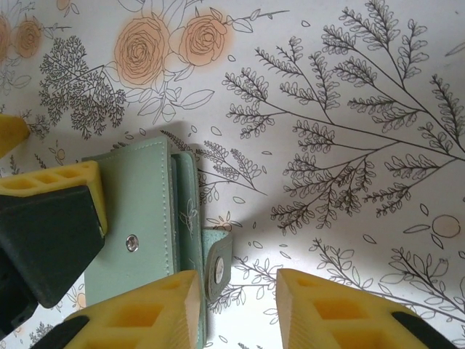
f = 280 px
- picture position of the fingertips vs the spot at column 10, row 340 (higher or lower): Higher.
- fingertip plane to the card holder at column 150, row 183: 57 mm.
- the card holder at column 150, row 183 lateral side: Left.
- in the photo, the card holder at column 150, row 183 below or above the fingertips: Above.
